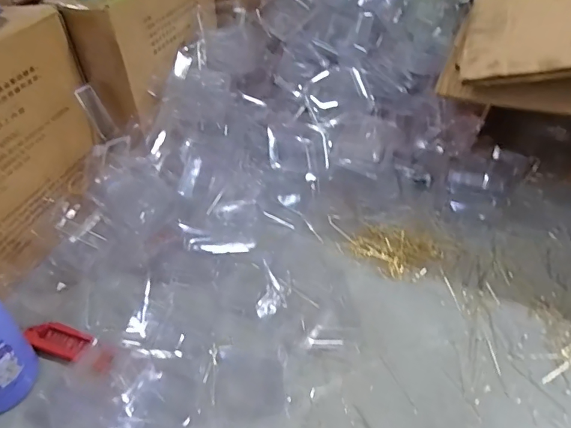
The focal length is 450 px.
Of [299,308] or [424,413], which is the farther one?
[299,308]

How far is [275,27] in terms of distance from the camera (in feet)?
2.221

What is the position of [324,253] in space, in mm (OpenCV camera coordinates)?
(45, 47, 562)

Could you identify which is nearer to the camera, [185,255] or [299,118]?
[185,255]

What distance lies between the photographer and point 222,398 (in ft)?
1.429

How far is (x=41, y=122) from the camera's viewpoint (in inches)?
20.69

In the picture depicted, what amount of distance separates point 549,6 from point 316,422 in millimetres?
514

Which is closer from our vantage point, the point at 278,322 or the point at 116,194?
the point at 278,322

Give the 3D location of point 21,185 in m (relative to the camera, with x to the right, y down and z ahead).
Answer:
(-0.326, -0.035, 0.519)

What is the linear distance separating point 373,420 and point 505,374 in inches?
5.39

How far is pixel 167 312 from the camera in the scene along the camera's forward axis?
1.639ft

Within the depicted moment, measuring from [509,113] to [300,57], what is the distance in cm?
32.5

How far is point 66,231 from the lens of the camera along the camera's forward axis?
578 millimetres

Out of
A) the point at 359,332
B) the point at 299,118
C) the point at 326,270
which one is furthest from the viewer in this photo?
the point at 299,118

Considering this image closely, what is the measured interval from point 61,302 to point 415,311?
400 millimetres

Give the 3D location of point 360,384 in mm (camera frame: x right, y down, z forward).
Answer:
(69, 162, 449)

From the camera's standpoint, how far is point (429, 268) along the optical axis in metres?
0.548

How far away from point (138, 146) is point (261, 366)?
1.109 ft

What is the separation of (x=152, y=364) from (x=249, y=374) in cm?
9.8

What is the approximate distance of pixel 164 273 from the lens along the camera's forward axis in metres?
0.540

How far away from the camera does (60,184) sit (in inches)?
22.57

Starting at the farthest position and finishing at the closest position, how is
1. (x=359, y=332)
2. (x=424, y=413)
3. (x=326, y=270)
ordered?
(x=326, y=270) → (x=359, y=332) → (x=424, y=413)

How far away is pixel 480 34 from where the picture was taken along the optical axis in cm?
52.6
